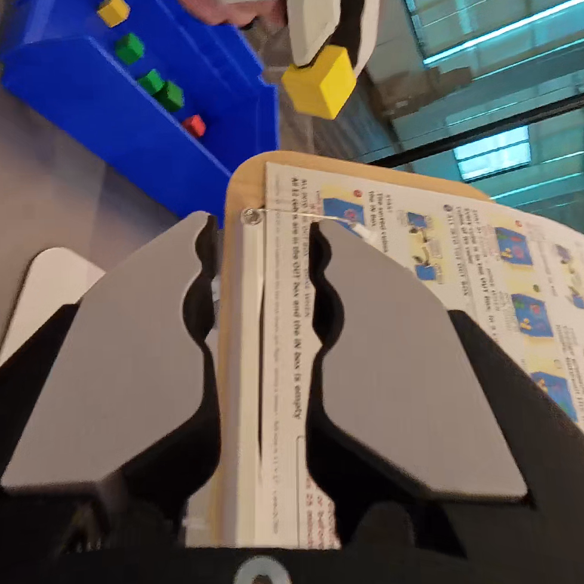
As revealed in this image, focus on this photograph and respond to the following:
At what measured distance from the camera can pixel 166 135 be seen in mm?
392

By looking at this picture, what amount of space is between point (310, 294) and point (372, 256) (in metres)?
0.20

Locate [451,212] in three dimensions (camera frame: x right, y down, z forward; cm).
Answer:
(12.3, -6.3, 37.6)

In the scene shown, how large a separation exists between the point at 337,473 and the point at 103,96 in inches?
14.27

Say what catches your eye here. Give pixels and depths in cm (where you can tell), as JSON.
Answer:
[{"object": "yellow cube", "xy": [113, 9], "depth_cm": 45.6}, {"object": "red cube", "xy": [194, 125]}, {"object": "blue box", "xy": [85, 106], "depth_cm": 36.4}]

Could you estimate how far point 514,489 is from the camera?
6.8 cm

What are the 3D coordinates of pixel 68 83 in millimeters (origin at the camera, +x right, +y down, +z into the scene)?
(-168, -158, 341)

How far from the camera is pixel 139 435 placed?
71mm

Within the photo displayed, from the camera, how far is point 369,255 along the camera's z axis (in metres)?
0.11

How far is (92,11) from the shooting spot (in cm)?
45.6

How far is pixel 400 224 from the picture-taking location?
0.36 meters

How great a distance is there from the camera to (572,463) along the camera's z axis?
0.07 metres

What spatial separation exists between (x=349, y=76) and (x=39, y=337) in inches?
6.48

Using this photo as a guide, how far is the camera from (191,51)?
0.54 metres
